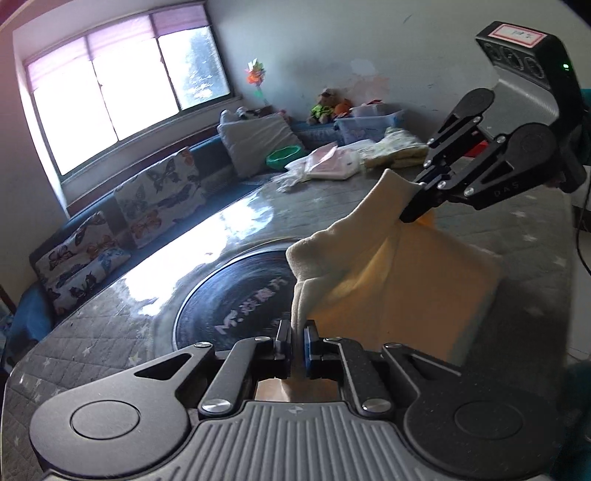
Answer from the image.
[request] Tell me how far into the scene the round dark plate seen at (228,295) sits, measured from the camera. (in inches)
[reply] About 14.5in.
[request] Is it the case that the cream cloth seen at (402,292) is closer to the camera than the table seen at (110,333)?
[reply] Yes
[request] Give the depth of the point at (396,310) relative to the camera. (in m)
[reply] It's 0.173m away.
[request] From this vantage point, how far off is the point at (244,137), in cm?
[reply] That's 187.2cm.
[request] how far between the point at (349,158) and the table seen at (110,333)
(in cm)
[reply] 57.5cm or so.
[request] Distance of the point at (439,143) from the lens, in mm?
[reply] I'd estimate 215mm.
